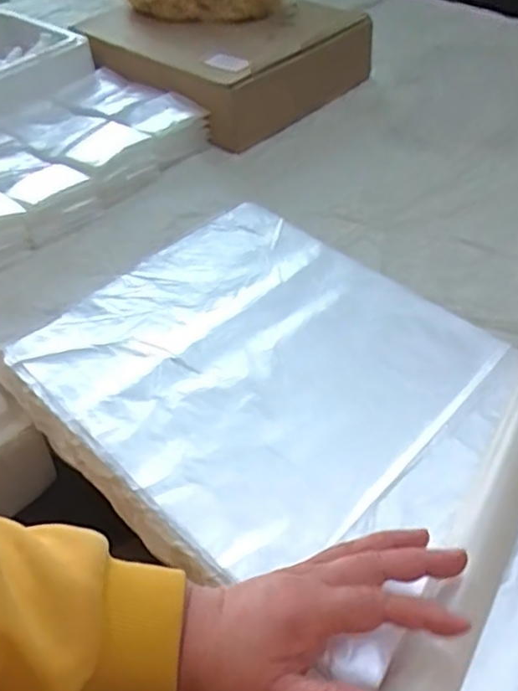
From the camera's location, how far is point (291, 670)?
12.09 inches

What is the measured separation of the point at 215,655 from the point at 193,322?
32.3 cm

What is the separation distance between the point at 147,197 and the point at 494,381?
0.418 metres

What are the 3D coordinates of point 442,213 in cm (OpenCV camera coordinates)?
(18.0, -12.9, 63.8)

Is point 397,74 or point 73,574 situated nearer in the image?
point 73,574

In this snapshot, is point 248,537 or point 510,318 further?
point 510,318

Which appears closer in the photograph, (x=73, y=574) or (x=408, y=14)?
(x=73, y=574)

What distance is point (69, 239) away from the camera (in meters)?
0.680

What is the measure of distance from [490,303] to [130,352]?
12.59 inches

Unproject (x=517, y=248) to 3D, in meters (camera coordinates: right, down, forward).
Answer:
(0.242, -0.090, 0.608)

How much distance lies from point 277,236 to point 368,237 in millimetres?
90

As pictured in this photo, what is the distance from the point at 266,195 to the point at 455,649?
496 millimetres

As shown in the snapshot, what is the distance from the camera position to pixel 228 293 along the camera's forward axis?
594 millimetres

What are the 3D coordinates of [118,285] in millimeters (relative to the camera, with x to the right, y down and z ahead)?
(-133, -56, 609)

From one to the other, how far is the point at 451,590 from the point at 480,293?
0.301 m

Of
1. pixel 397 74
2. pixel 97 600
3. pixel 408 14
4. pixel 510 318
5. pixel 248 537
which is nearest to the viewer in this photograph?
pixel 97 600

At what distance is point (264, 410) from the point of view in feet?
1.652

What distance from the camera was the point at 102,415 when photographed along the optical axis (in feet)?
1.657

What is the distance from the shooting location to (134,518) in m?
0.484

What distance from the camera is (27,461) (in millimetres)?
648

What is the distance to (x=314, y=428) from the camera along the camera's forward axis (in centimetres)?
48.7

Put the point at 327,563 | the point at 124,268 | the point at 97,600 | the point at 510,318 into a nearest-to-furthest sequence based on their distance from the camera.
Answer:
the point at 97,600
the point at 327,563
the point at 510,318
the point at 124,268

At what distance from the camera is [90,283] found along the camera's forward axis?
24.71 inches
